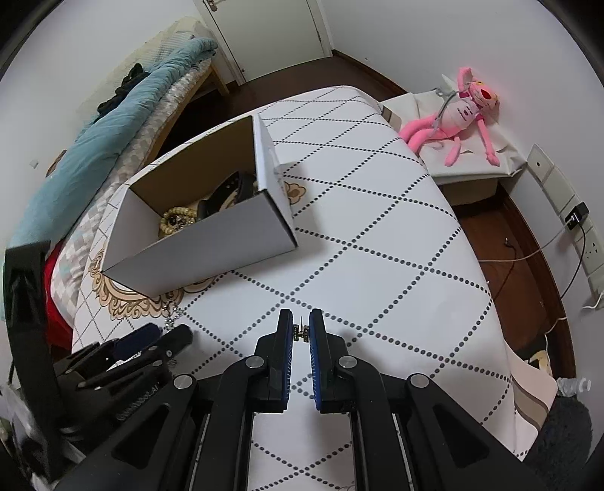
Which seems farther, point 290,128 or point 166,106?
point 166,106

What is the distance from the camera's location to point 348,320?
0.512ft

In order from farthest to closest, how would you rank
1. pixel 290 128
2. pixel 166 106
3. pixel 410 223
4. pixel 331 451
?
pixel 166 106
pixel 290 128
pixel 410 223
pixel 331 451

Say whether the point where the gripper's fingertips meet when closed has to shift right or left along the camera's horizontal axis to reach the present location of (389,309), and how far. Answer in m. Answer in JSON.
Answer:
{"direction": "right", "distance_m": 0.061}

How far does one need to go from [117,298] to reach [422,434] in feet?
1.12

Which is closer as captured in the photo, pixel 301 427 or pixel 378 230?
pixel 301 427

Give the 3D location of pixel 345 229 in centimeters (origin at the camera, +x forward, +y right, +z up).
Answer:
(18.9, 3.8, 2.3)

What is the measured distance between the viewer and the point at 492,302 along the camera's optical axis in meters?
0.13

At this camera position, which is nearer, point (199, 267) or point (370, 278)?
point (370, 278)

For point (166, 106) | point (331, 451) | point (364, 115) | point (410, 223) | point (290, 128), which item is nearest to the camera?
point (331, 451)

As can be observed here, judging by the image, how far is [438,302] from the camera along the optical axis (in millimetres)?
141

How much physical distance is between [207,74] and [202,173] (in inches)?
68.76

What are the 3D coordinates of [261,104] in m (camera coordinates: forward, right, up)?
(1.323, -0.259, 1.031)

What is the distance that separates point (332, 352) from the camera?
0.09m

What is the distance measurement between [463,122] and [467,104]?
61 mm

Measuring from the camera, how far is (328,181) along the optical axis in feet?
0.72

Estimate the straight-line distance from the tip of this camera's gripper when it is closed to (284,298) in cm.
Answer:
5.0

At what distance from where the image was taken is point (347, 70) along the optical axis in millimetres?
1325

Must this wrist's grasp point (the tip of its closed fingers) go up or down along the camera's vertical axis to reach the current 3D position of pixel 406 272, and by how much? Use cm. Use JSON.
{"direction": "up", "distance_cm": 2.5}

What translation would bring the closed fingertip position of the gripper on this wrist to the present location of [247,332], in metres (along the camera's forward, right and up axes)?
(0.043, -0.042, -0.023)

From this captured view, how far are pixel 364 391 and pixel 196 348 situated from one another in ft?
0.54

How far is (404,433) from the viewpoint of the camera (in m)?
0.05

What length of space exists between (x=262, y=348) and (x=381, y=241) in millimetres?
127

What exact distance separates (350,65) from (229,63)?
107.4 cm

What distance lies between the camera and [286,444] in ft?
0.41

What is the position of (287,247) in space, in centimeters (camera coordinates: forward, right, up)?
(18.9, -1.0, 0.8)

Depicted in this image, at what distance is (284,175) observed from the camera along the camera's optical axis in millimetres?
241
